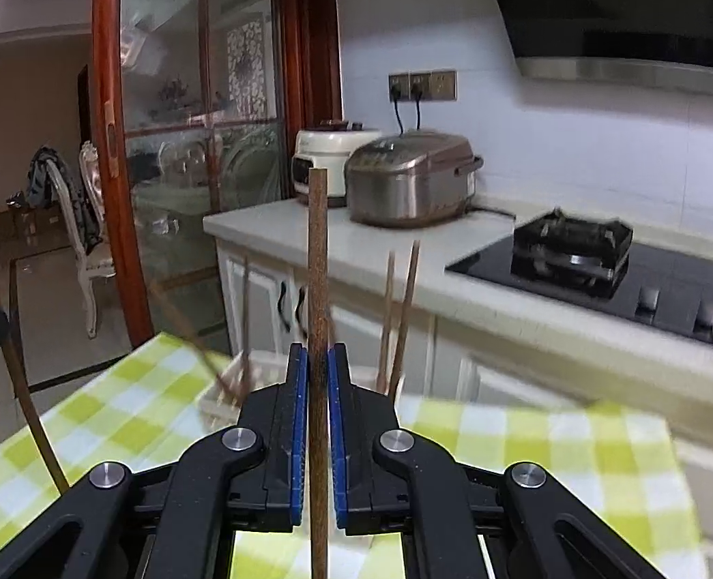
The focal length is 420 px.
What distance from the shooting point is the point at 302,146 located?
1.167 meters

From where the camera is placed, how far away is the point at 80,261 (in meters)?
1.978

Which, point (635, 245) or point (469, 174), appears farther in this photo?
point (469, 174)

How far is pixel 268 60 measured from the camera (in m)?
1.342

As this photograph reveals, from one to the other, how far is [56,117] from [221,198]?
439.4 centimetres

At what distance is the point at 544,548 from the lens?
0.181ft

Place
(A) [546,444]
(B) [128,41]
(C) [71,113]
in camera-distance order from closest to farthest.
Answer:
(A) [546,444]
(B) [128,41]
(C) [71,113]

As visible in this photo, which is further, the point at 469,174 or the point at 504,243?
the point at 469,174

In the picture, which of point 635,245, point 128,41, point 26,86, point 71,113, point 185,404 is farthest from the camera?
point 71,113

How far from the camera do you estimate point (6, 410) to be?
1.364 meters

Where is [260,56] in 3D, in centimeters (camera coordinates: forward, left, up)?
(131.6, 33.0, 83.3)

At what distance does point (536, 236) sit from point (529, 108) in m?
0.472

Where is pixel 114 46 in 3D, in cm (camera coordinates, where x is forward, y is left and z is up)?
(89.4, 66.9, 67.6)

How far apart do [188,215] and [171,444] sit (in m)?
1.009

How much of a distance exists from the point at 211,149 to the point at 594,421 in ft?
4.273

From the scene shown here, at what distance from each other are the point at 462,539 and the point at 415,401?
1.619 feet

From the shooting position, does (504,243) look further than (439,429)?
Yes

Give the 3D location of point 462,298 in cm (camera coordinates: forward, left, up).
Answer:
(61.0, -15.6, -1.4)

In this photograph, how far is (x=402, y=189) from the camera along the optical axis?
0.918 m

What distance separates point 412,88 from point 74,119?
16.009 ft

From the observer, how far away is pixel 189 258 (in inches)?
52.55

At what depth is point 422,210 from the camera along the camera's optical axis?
94.5 cm

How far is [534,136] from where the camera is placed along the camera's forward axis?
1000 mm
